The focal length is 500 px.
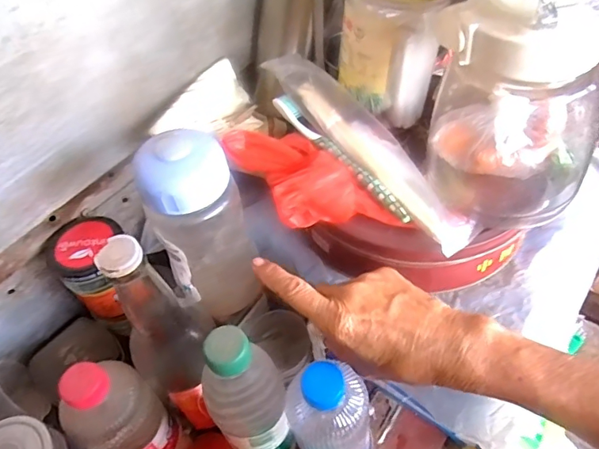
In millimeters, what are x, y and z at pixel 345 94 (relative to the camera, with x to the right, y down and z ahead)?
(42, -116, 438)

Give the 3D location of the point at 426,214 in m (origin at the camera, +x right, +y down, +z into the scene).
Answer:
(0.097, -0.007, 0.377)

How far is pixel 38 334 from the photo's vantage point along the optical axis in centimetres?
49.0

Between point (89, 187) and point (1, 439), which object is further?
point (89, 187)

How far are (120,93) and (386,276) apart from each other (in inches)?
10.90

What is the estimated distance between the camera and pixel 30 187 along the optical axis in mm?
414

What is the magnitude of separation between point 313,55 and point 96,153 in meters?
0.23

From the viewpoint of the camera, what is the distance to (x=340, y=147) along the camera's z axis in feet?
1.39

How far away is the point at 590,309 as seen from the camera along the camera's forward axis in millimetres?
1148

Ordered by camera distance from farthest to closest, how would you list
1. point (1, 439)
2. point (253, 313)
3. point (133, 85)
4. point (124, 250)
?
1. point (253, 313)
2. point (133, 85)
3. point (1, 439)
4. point (124, 250)

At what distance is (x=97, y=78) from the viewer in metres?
0.41

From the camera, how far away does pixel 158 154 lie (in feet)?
1.10

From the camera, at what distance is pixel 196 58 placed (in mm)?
479

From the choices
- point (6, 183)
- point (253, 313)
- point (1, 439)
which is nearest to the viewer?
point (1, 439)

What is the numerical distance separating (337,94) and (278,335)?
249 millimetres

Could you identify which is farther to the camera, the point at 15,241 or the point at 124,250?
the point at 15,241

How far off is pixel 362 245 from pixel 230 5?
27.4cm

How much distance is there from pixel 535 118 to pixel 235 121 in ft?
0.89

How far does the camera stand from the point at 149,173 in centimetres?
33.0

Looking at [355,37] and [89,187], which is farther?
[89,187]

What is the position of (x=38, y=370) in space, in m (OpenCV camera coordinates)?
(-0.243, 0.135, 0.473)

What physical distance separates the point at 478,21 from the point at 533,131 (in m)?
0.12

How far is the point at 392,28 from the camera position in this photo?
1.219ft
